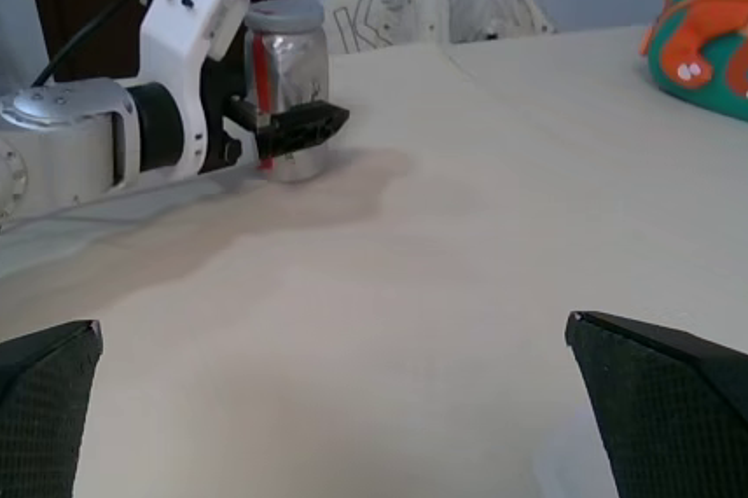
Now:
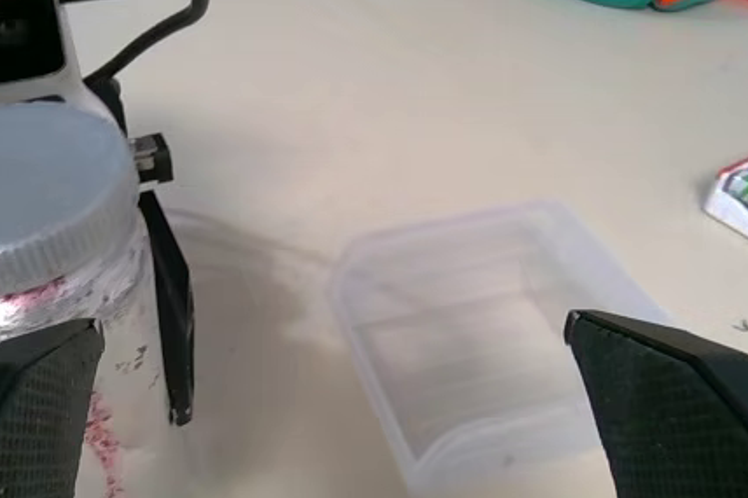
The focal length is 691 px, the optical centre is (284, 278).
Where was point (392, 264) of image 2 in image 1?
hidden
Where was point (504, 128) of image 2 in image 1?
[730, 277]
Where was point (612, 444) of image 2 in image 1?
on the gripper
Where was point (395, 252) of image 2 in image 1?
hidden
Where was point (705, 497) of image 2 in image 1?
on the gripper
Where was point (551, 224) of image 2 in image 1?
out of view
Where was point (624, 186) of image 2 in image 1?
out of view
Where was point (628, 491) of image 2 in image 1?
on the gripper
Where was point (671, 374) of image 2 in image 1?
on the gripper
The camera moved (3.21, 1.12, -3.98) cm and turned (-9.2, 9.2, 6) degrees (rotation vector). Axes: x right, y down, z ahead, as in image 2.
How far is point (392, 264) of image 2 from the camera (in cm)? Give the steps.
Same point in image 1: hidden, so can't triangulate
Depth ≈ 32.1 cm
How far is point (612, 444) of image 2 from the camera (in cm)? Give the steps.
Same point in image 1: it moves with the camera, so can't triangulate
Depth ≈ 8.9 cm
